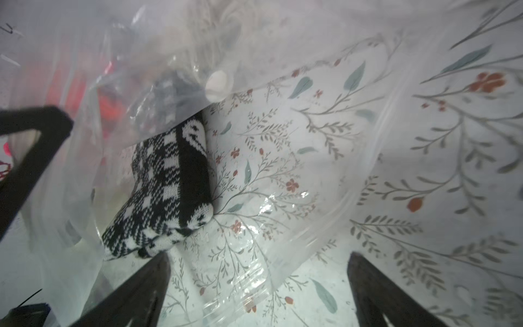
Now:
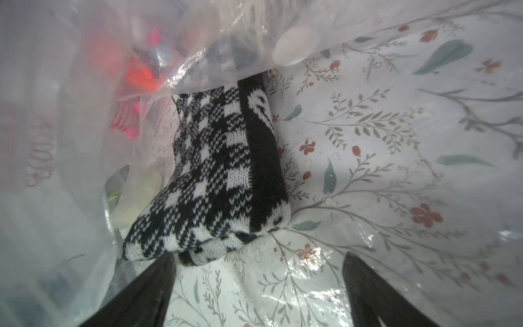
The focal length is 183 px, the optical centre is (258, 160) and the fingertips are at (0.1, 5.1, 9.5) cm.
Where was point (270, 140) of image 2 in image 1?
[198, 160]
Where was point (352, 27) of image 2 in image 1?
[256, 67]
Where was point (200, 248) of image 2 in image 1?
[153, 243]
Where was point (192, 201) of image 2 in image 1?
[141, 211]
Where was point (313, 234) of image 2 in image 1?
[239, 212]
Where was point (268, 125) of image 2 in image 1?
[198, 148]
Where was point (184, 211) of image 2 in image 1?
[136, 219]
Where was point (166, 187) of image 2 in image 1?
[126, 202]
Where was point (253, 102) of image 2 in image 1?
[186, 132]
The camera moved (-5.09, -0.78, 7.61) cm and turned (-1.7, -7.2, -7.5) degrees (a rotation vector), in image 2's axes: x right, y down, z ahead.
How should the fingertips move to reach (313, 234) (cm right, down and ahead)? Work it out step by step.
In image 1: (239, 212)
Lens distortion: small
Without the rotation = (239, 212) rotated by (1.7, 7.2, 7.5) degrees = (256, 204)
Disparity in x = 256 - 313 = -57 px
Pixels from centre = 256 - 258 = -2 px
Depth = (focal length * move right - pixels from centre * move ahead) / disparity = (183 * (-5.09) - (-2) * 7.61) / (-57) = (-931.47 - (-15.22)) / (-57) = -916.25 / (-57) = 16.1 cm
Right of the camera ~ 4.8 cm
Down from the camera ~ 6.0 cm
From the fingertips = (right, down, depth) - fingertips = (4.8, 6.0, 16.1) - (0.1, 5.1, 9.5) = (4.7, 0.9, 6.6) cm
Is that point where the fingertips would close? no
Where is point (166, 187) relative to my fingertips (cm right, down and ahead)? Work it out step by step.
In image 1: (126, 202)
Lens distortion: small, but non-square pixels can throw off triangulation
Depth ~ 21.1 cm
Right of the camera ~ -10.7 cm
Down from the camera ~ 2.9 cm
From the fingertips = (right, down, depth) - fingertips = (-10.7, 2.9, 21.1) - (0.1, 5.1, 9.5) = (-10.8, -2.2, 11.6) cm
Is that point where the fingertips would close? no
